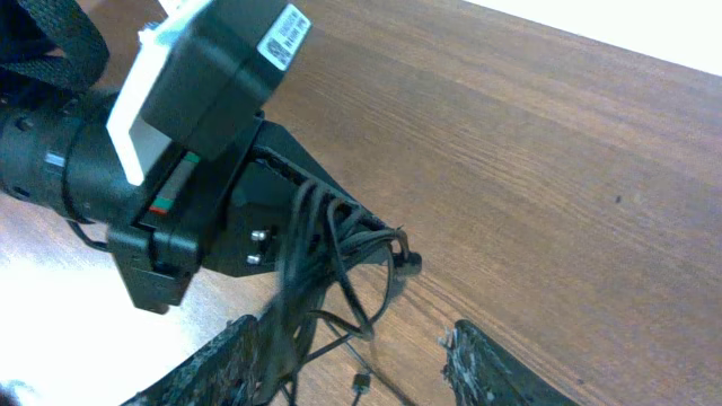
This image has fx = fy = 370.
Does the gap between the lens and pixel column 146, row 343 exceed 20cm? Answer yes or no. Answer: Yes.
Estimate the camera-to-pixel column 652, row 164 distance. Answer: Approximately 38.0cm.
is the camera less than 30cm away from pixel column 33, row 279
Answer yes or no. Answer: No.
